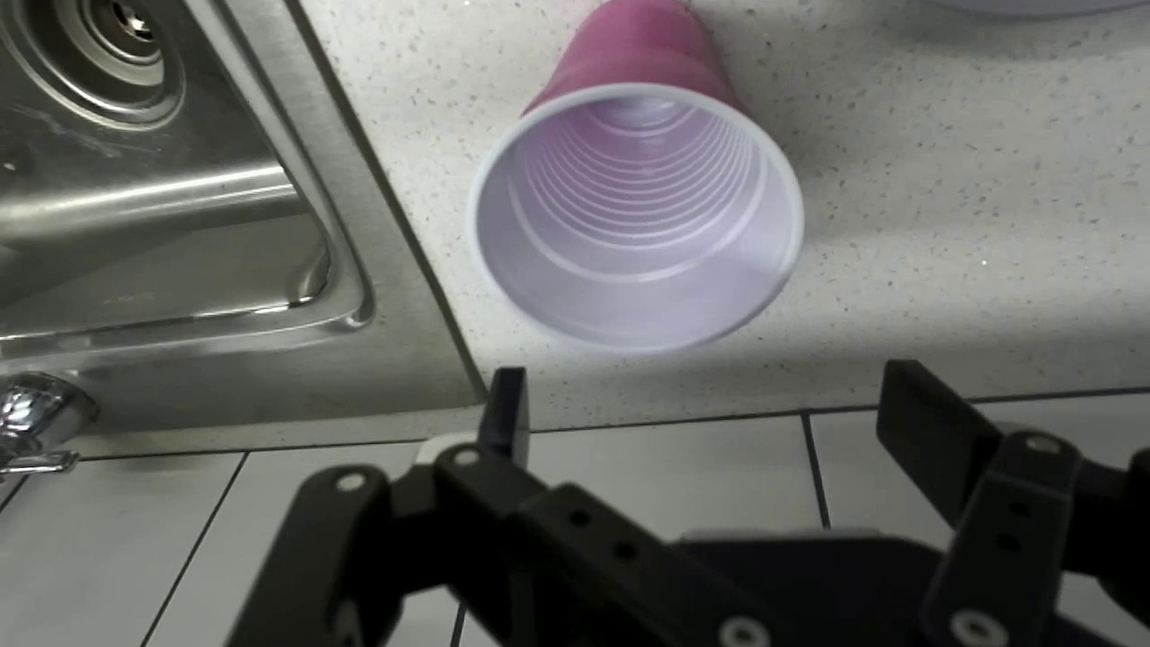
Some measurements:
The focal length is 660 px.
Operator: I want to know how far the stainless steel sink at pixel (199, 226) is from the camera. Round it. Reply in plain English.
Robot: The stainless steel sink at pixel (199, 226) lies at roughly 47 centimetres from the camera.
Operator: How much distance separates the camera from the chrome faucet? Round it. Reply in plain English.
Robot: The camera is separated from the chrome faucet by 45 centimetres.
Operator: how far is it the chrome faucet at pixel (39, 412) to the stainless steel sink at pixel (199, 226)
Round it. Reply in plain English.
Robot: The real-world distance between the chrome faucet at pixel (39, 412) and the stainless steel sink at pixel (199, 226) is approximately 16 centimetres.
